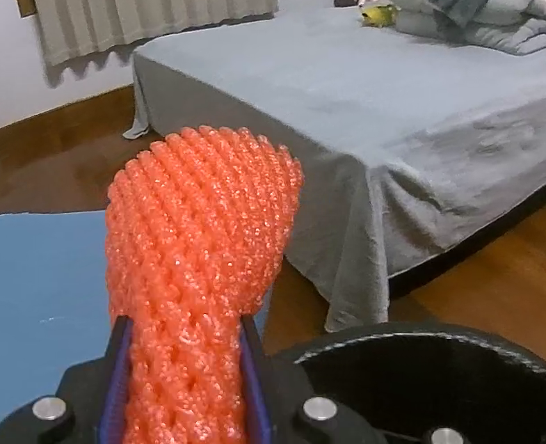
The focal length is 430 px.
**camera to the wooden floor at (x=496, y=278) distance pls**
The depth is 1.083 m.

**Let me know the depth of pixel (x=70, y=127).**
2.372 m from the camera.

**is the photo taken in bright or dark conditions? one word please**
bright

**How far is pixel (x=366, y=298) beyond pixel (x=10, y=342) as seen from the camera?**
0.523 m farther.

**In terms of distance to the camera, which is greater: pixel (x=487, y=60) or pixel (x=154, y=60)?**
That would be pixel (x=154, y=60).

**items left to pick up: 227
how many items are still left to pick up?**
227 items

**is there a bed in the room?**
yes, there's a bed in the background.

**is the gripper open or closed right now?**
closed around an object

